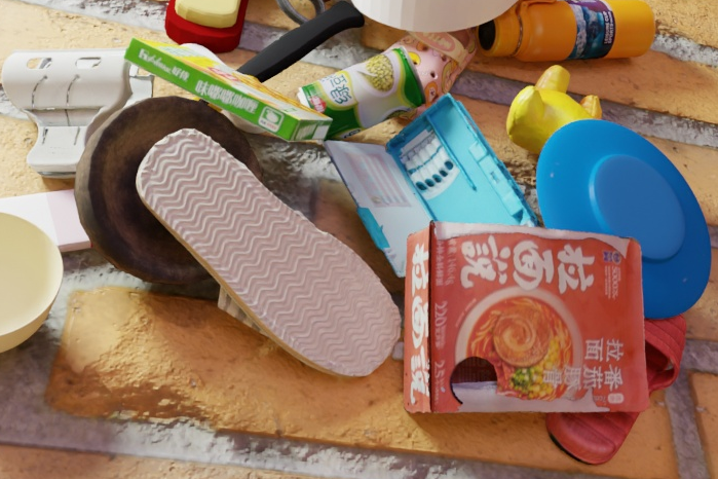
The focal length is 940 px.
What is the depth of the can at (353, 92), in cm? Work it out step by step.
Edge pixels: (305, 106), (411, 61)
Physical size ~ 12.0 cm
Size in pixels = sqrt((411 - 305)**2 + (106 - 61)**2) = 115 px
Distance from the camera = focal length * physical size / size in pixels = 940 * 12.0 / 115 = 98.1 cm
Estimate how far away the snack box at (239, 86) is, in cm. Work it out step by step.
Edge pixels: (132, 38), (322, 141)
Physical size ~ 20.1 cm
Size in pixels = sqrt((322 - 132)**2 + (141 - 38)**2) = 216 px
Distance from the camera = focal length * physical size / size in pixels = 940 * 20.1 / 216 = 87.5 cm
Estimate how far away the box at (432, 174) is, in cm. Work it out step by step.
Edge pixels: (357, 212), (499, 157)
Physical size ~ 15.2 cm
Size in pixels = sqrt((499 - 357)**2 + (212 - 157)**2) = 152 px
Distance from the camera = focal length * physical size / size in pixels = 940 * 15.2 / 152 = 94.0 cm
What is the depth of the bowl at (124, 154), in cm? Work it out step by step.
Edge pixels: (204, 102), (118, 269)
Physical size ~ 16.3 cm
Size in pixels = sqrt((204 - 118)**2 + (269 - 102)**2) = 188 px
Distance from the camera = focal length * physical size / size in pixels = 940 * 16.3 / 188 = 81.5 cm
